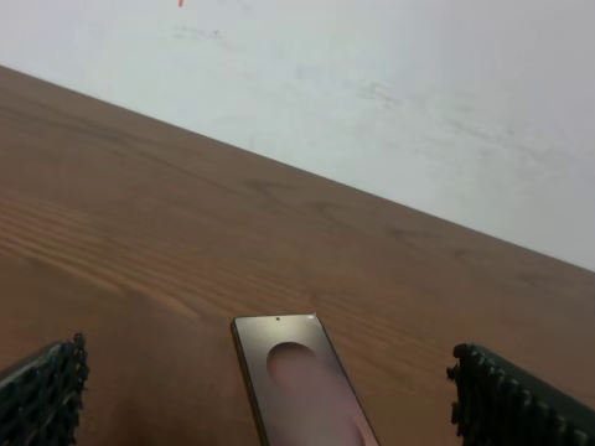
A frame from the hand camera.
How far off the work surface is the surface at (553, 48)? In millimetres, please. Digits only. 268
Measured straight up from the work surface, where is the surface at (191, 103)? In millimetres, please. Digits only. 40
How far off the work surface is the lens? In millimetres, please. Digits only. 240
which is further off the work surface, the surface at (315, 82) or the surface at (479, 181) surface at (315, 82)
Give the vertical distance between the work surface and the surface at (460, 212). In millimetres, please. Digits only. 19
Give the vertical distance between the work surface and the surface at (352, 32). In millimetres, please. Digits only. 202
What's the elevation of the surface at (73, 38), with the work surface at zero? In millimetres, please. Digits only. 73
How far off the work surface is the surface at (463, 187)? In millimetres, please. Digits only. 58
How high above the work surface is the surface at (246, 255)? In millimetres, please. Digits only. 0
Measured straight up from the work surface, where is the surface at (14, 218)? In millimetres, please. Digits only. 0
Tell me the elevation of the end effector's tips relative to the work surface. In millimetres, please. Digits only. 164
